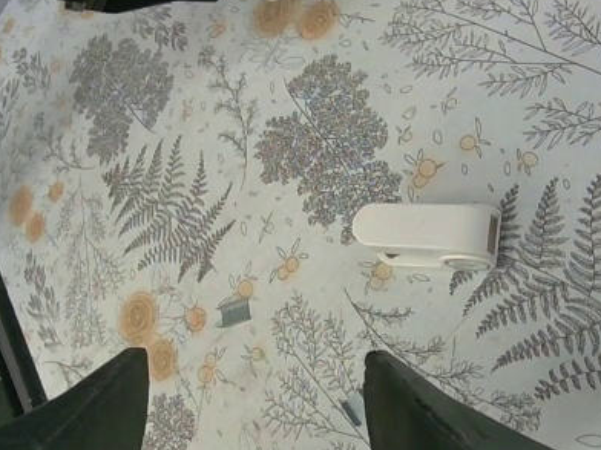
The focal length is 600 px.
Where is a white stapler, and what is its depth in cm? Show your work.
Pixel: (411, 236)
Edge pixels: (356, 237), (497, 237)
Size in the image = 497 - 356 = 141 px
Real size: about 6.5 cm
Depth = focal length * real size / size in the image = 600 * 6.5 / 141 = 27.7 cm
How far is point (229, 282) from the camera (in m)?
0.392
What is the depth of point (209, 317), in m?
0.396
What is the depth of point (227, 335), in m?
0.384
